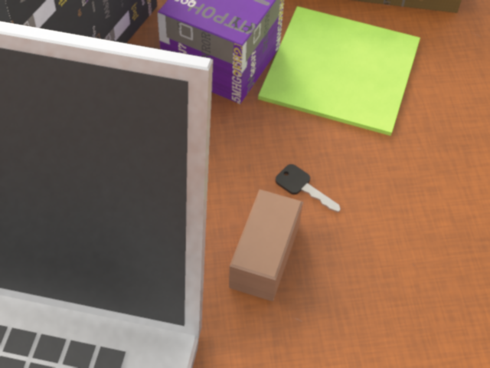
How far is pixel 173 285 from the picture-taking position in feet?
1.576

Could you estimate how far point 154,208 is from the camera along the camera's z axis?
435mm

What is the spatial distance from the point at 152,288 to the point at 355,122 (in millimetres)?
224

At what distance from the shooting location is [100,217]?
44.9 cm

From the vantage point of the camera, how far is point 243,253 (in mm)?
526

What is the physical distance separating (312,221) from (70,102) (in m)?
0.237

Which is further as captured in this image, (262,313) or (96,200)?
(262,313)

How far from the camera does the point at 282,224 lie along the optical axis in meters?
0.540

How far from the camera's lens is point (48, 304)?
1.714ft

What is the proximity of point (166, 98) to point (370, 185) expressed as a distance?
0.257 m

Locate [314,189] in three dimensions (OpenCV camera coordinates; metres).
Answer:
(0.050, 0.004, 0.592)

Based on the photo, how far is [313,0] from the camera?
70.8cm

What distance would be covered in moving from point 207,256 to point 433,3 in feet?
1.004

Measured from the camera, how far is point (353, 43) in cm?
67.4

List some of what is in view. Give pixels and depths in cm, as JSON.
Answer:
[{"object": "key", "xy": [301, 183], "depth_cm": 59.4}, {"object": "tile", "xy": [341, 70], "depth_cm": 65.7}]

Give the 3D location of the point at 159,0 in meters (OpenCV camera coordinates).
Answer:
(-0.072, -0.156, 0.702)

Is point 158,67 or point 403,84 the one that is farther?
point 403,84

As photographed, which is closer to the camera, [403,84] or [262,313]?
[262,313]
